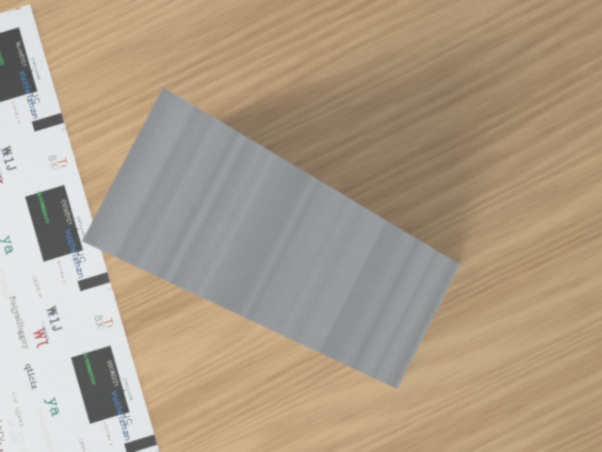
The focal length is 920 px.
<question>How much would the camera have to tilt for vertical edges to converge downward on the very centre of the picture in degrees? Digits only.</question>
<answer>3</answer>
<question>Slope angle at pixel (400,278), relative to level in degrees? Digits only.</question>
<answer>32</answer>
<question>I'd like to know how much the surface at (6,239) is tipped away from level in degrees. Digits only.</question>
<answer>0</answer>
